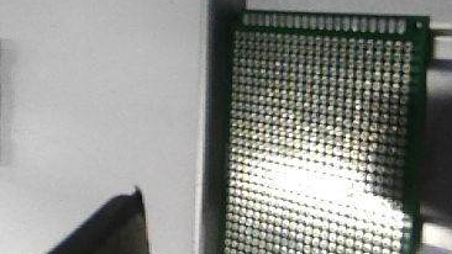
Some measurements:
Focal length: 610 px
What's the fingertip-to-target distance if the target is the circuit board at x=327, y=96 in cm? Digits only.
Answer:
5
